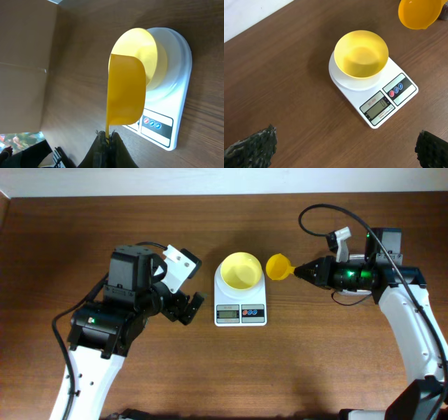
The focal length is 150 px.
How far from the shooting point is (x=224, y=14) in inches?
17.50

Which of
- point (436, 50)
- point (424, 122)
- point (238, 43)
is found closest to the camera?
point (424, 122)

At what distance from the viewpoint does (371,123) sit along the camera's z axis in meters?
0.345

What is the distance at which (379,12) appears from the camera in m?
0.467

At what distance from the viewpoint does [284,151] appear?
36.9 centimetres

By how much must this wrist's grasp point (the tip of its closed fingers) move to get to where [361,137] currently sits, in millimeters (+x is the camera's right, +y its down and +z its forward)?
(53, 91, 259)

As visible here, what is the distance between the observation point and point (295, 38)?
18.69 inches

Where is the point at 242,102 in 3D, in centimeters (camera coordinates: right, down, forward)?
(-25.1, 5.1, 42.8)

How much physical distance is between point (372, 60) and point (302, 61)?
201 millimetres

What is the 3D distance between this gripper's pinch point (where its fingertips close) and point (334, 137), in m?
0.284

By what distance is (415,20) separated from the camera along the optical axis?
244mm

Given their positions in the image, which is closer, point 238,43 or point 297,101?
point 297,101

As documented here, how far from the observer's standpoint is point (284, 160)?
36.2 cm

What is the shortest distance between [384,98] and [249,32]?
465 mm

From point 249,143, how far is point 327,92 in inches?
12.93

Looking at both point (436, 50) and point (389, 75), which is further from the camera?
point (436, 50)

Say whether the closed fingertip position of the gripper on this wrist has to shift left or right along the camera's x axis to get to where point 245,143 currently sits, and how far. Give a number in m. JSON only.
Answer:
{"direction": "left", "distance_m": 0.050}

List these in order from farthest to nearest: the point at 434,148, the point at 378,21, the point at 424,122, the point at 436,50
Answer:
1. the point at 378,21
2. the point at 436,50
3. the point at 424,122
4. the point at 434,148

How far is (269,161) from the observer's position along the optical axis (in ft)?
0.303

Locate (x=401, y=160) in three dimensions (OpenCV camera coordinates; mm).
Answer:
(147, 172, 325)

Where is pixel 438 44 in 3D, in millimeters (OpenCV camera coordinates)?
(291, -112, 402)

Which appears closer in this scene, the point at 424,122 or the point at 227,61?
the point at 424,122

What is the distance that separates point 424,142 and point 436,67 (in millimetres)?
374

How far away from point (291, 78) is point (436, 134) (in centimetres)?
39.3

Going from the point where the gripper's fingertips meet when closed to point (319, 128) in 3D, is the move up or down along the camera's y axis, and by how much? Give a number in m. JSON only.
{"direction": "down", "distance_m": 0.074}

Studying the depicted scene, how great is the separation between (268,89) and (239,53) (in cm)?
16.2

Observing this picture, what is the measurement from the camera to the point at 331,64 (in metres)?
0.388
